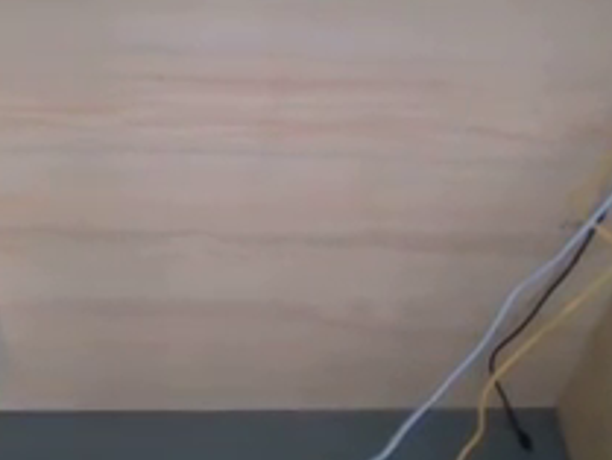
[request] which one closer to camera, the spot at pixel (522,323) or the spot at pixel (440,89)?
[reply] the spot at pixel (440,89)
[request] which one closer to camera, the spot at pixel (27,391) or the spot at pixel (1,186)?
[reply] the spot at pixel (1,186)
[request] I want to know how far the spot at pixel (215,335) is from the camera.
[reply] around 1076 mm
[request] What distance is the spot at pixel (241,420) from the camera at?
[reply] around 1157 mm
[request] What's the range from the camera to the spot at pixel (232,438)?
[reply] around 1142 mm
